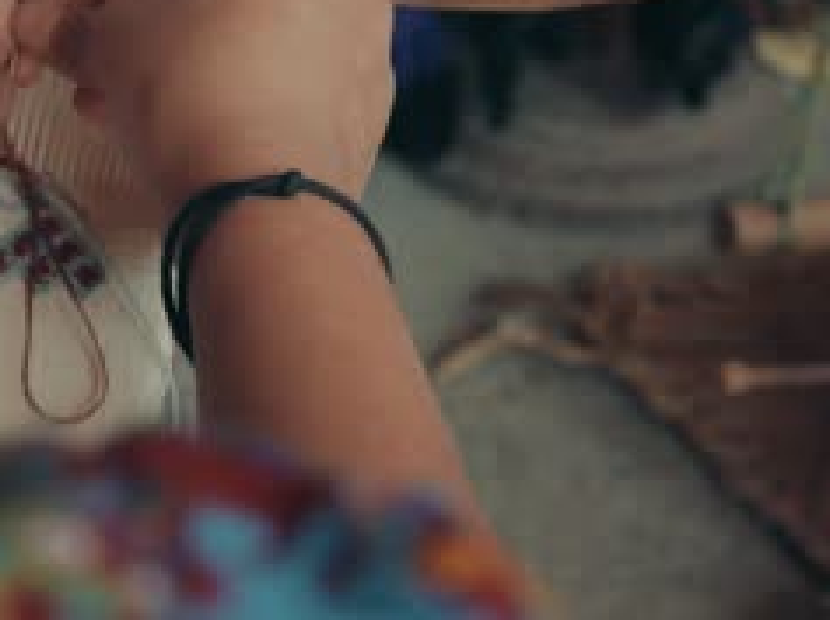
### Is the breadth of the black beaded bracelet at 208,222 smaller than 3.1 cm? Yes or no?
no

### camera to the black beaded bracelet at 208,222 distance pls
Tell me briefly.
I'd say 94.7 cm.

